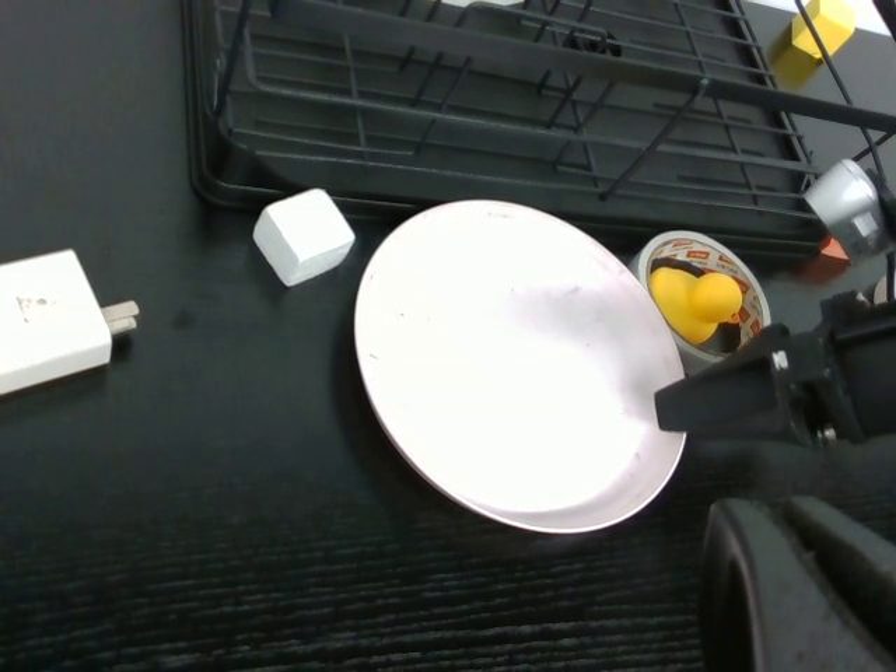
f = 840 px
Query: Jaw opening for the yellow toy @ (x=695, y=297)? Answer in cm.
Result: It's about 4.4 cm across.
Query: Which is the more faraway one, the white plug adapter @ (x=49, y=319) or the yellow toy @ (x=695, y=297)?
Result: The yellow toy is more distant.
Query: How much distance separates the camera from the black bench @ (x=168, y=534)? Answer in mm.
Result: 345 mm or so.
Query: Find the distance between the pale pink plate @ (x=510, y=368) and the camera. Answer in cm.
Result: Roughly 44.8 cm.
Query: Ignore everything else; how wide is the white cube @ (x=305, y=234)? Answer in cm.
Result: roughly 4.4 cm
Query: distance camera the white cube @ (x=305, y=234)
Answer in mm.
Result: I'd estimate 415 mm.
